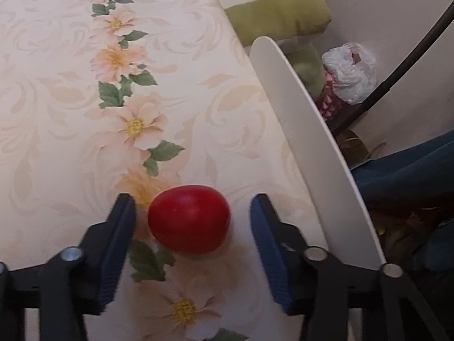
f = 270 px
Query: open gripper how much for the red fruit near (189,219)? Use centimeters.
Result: 3.5
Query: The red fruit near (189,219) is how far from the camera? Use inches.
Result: 4.0
